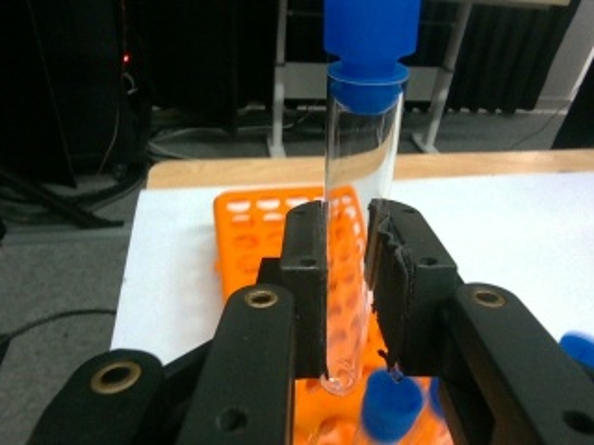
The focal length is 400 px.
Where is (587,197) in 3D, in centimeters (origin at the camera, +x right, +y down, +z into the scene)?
(33.7, -2.9, 45.1)

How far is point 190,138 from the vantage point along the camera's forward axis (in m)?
1.890

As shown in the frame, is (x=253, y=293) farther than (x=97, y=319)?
No

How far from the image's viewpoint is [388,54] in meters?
0.057

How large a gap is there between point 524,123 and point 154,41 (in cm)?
206.2

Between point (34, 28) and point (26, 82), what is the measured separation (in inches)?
5.76

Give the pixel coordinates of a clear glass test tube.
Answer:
[359,230]

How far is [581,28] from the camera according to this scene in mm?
2257

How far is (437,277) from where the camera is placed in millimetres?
73

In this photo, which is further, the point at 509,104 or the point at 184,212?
the point at 509,104

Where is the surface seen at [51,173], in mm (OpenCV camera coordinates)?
(-774, -155, 1294)

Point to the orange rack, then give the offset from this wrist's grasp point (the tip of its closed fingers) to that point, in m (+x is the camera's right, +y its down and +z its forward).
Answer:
(244,230), offset (-0.050, -0.002, 0.168)

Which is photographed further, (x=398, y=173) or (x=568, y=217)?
(x=398, y=173)

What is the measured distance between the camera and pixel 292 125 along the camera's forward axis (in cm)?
203.8

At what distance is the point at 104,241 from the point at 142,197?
1002 millimetres

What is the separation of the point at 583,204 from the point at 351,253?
47.4cm

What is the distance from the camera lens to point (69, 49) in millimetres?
1149

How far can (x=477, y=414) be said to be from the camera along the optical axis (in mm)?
65

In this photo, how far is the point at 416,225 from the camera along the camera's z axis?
0.282 feet
